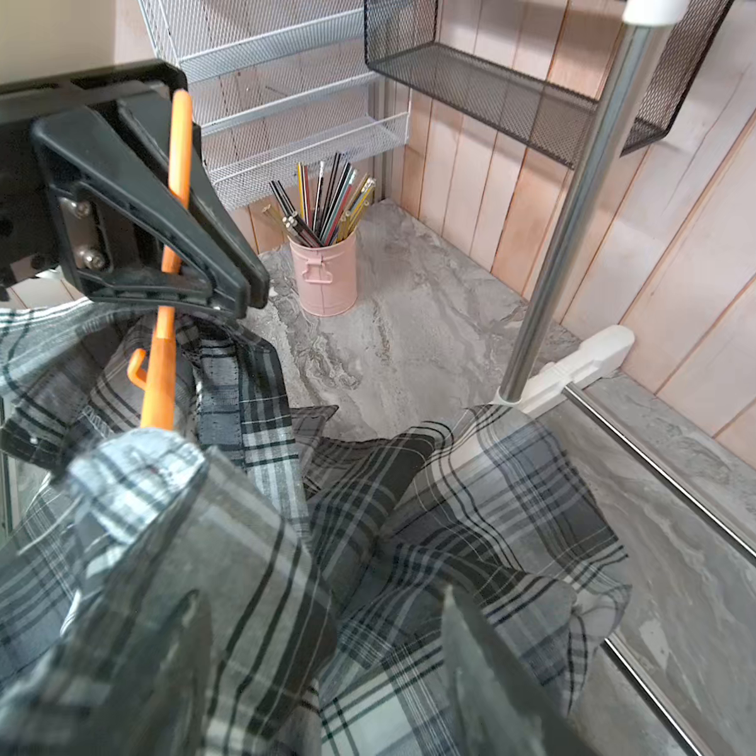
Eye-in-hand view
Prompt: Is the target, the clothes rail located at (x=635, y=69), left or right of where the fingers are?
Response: Right

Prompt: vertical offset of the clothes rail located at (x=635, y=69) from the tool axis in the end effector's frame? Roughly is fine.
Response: 12cm up

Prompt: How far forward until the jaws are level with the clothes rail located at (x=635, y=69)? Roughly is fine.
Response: ~22cm

